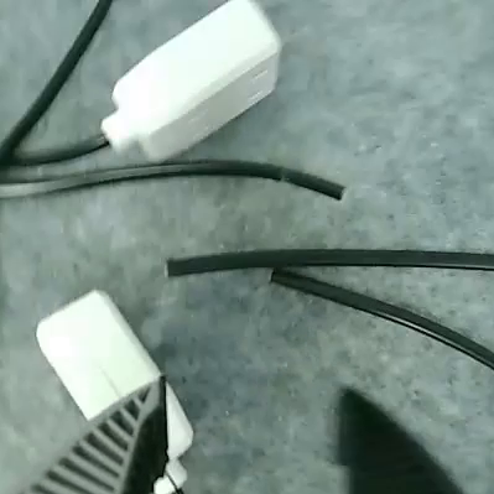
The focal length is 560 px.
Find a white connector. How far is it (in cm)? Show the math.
Location: (216, 68)
Opposite edges: (109, 140), (274, 30)
Size in pixels = sqrt((274 - 109)^2 + (140 - 30)^2) = 198 px
Real size: about 5.0 cm
Depth = focal length * real size / size in pixels = 560 * 5.0 / 198 = 14.1 cm
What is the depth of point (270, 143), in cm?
15.6
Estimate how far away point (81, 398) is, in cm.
14.0
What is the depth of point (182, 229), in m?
0.16
